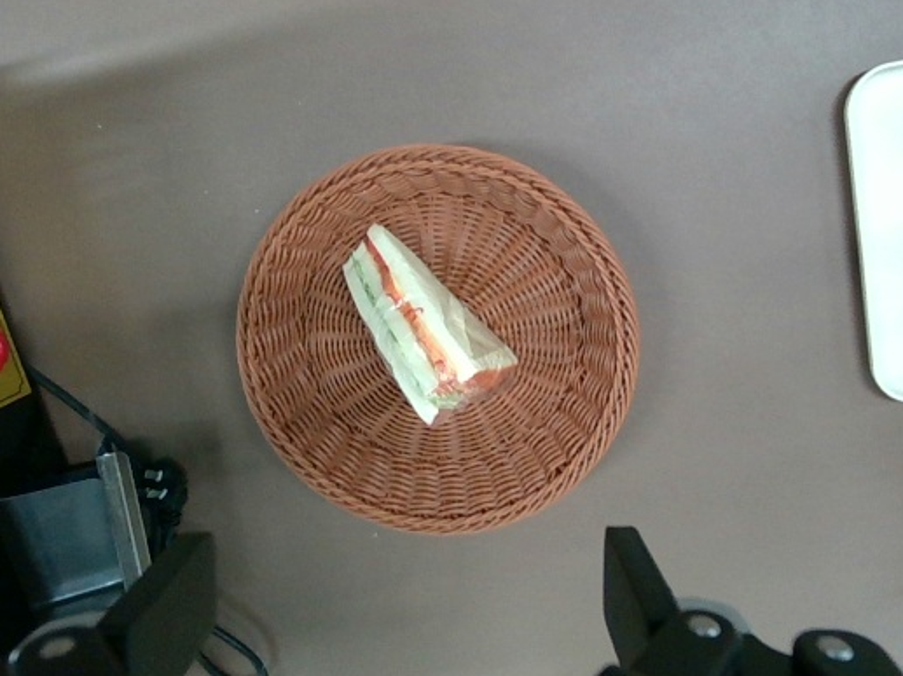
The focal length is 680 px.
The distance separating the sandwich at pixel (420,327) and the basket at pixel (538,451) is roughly 16cm.
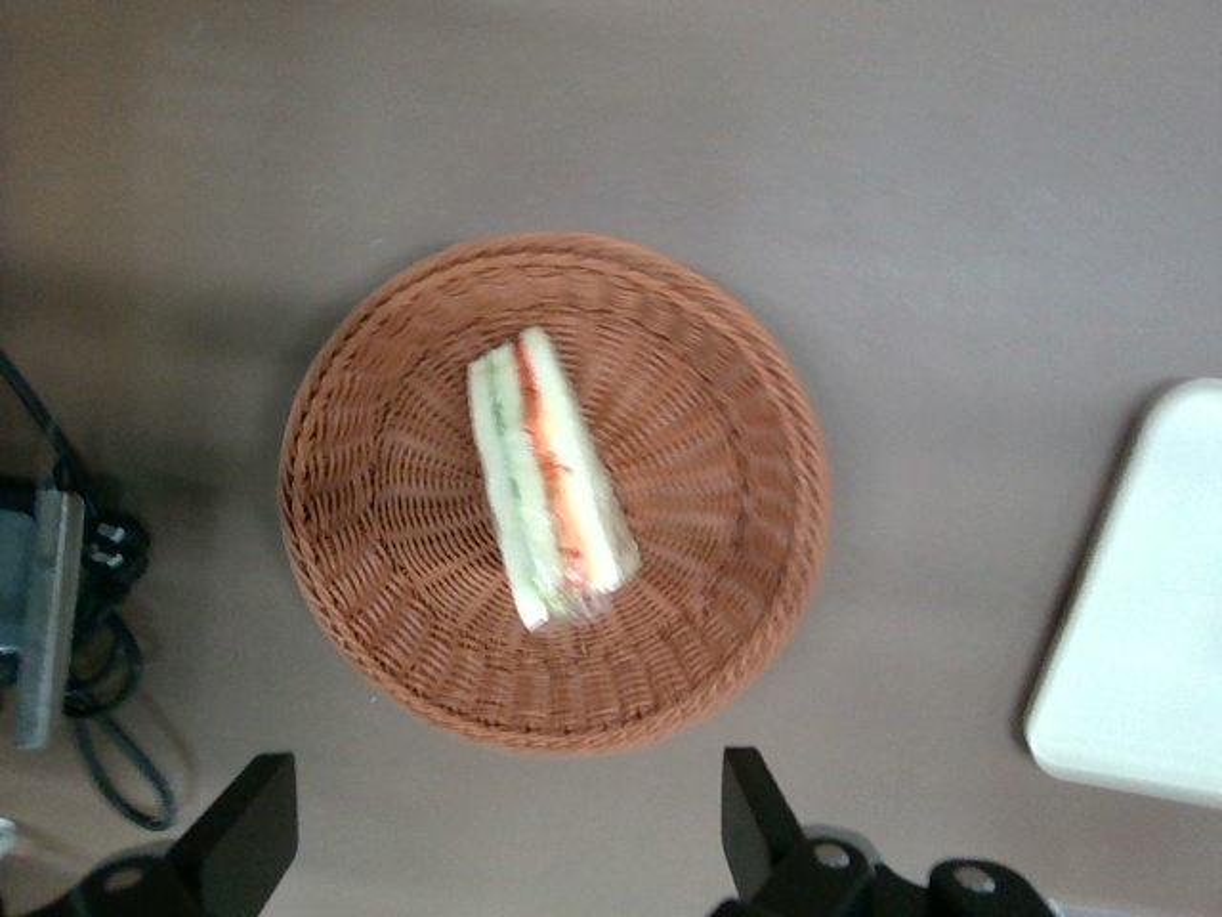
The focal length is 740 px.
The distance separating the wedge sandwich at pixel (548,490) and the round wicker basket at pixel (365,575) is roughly 15cm.
